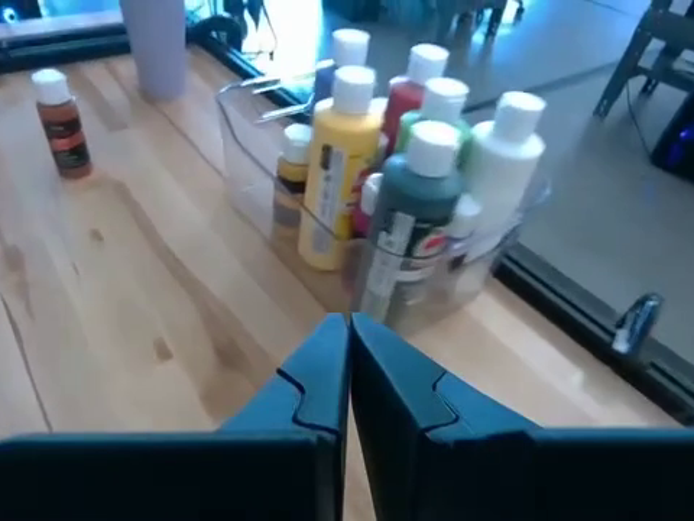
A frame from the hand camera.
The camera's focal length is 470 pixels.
Q: Guess how far point <599, 110> is from the lens. No need to be exact.
A: ~2709 millimeters
Q: Depth estimate for point <126, 47>, please. No need to be exact.
A: ~663 millimeters
Q: Tell me: point <263, 398> or point <87, 212>, which is nearer the camera?
A: point <263, 398>
Q: Depth estimate for point <571, 196>, please. No need to be exact.
A: ~2092 millimeters
Q: How far off is point <22, 272> from whoever took this picture? No need to be exact.
A: ~358 millimeters
Q: Can you tell how far point <96, 397> is from the camera? No need to be exact.
A: ~296 millimeters
